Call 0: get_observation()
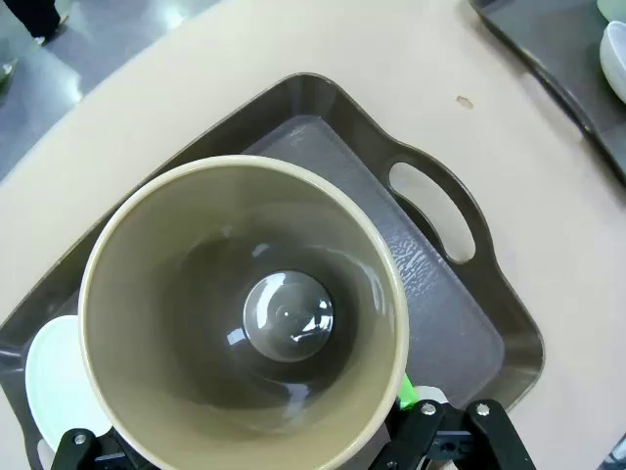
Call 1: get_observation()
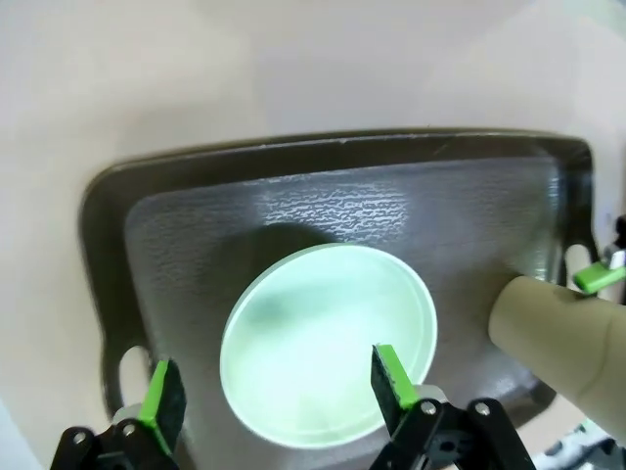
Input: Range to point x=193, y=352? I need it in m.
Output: approximately 0.206 metres
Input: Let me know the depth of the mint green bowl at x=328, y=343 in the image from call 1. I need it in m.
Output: approximately 0.216 metres
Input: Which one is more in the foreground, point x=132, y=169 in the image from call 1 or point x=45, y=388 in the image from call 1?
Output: point x=132, y=169 in the image from call 1
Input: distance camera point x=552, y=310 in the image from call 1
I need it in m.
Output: approximately 0.206 metres
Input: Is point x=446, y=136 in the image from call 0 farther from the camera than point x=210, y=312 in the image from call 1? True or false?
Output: true
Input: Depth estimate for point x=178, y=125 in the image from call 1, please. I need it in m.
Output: approximately 0.181 metres
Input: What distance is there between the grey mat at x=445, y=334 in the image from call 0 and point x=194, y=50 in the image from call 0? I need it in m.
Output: approximately 0.327 metres
